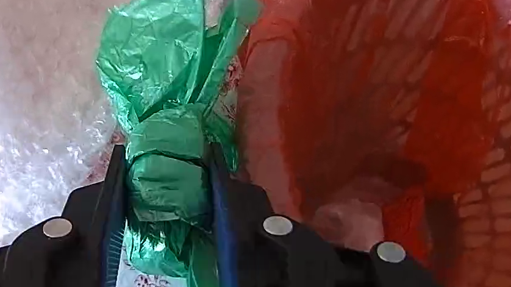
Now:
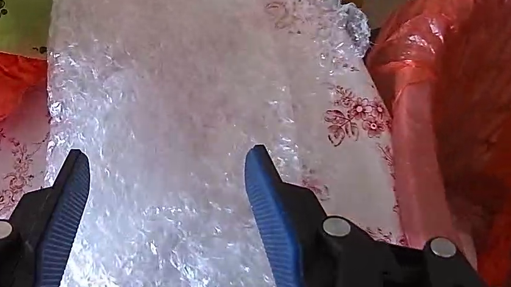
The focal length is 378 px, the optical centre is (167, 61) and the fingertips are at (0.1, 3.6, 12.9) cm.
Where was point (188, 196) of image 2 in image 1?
[15, 139]
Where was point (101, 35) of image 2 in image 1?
out of view
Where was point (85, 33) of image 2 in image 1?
out of view
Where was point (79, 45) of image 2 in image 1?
out of view
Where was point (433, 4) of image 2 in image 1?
out of view
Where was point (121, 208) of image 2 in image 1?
out of view
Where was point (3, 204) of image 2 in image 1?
out of view
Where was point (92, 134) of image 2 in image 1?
out of view
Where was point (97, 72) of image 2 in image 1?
out of view
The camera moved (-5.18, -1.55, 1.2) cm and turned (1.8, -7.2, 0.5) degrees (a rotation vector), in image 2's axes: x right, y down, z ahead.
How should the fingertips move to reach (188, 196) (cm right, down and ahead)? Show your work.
In image 1: (15, 139)
Lens distortion: too large to triangulate
Depth by eye: about 15.4 cm
Right of the camera: about 0.9 cm
Down from the camera: about 5.8 cm
From the fingertips = (right, down, depth) - fingertips = (0.9, 5.8, 15.4) - (0.1, 3.6, 12.9) = (0.8, 2.2, 2.5) cm
Between the fingers? no
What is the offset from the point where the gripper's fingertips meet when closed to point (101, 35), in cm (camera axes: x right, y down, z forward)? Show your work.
In image 1: out of view, so can't triangulate
Depth by eye: about 19.6 cm
Right of the camera = (x - centre x) * depth / focal length = (101 - 167) * 19.6 / 378 = -3.4 cm
Down from the camera = (y - centre y) * depth / focal length = (35 - 61) * 19.6 / 378 = -1.3 cm
From the fingertips = (right, down, depth) - fingertips = (-3.4, -1.3, 19.6) - (0.1, 3.6, 12.9) = (-3.5, -4.9, 6.7) cm
Between the fingers? no
